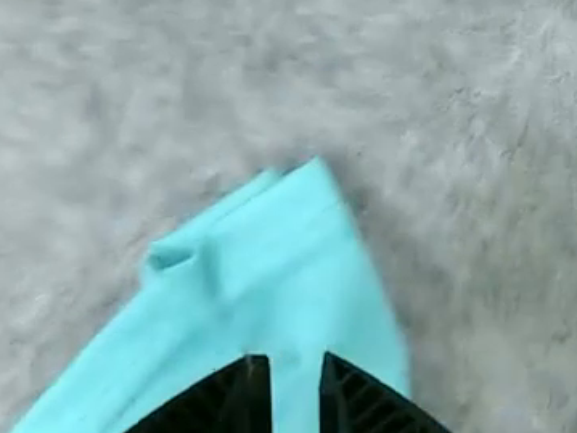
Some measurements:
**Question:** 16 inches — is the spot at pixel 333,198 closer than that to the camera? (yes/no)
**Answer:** yes

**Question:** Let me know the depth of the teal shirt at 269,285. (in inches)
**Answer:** The teal shirt at 269,285 sits about 7.2 inches away.

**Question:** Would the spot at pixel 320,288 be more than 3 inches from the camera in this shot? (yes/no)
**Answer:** yes

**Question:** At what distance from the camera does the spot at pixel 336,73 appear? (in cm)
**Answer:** Estimated at 18.3 centimeters.

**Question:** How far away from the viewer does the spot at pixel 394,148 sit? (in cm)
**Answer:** The spot at pixel 394,148 sits about 19.0 centimeters away.

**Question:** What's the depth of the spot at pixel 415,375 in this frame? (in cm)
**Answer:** It's about 20.7 centimeters away.

